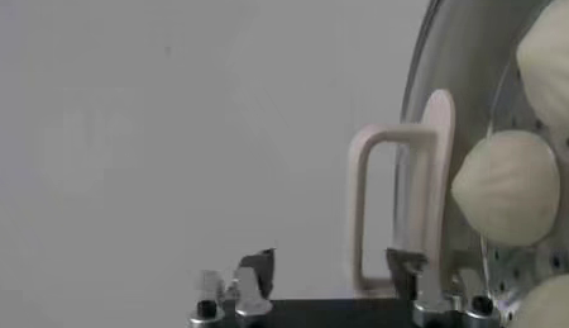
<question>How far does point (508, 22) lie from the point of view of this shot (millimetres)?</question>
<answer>263 mm.</answer>
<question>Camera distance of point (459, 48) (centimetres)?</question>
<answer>28 cm.</answer>
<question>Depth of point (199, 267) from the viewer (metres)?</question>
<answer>0.53 m.</answer>
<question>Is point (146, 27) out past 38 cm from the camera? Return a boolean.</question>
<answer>True</answer>
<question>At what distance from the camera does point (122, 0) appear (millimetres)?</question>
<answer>498 mm.</answer>
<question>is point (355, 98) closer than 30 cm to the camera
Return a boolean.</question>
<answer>False</answer>
